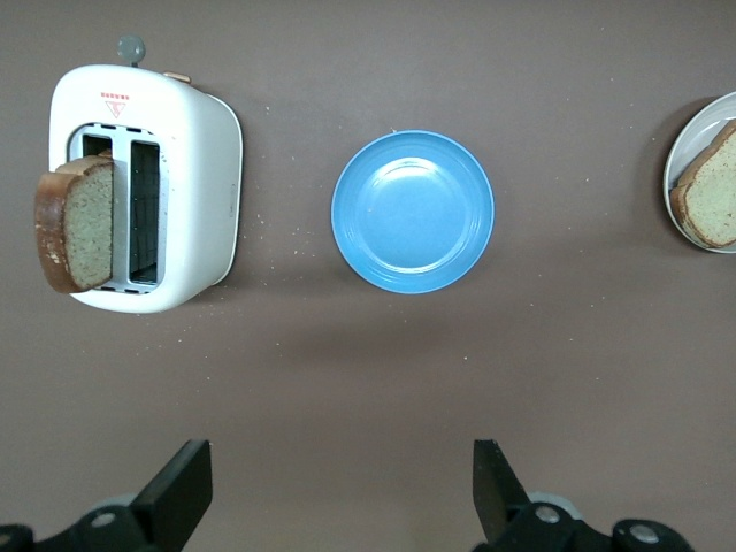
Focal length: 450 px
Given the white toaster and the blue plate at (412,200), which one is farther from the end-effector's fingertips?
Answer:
The blue plate.
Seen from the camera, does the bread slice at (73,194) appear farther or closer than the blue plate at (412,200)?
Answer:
Closer.
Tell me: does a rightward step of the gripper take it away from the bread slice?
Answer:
Yes.
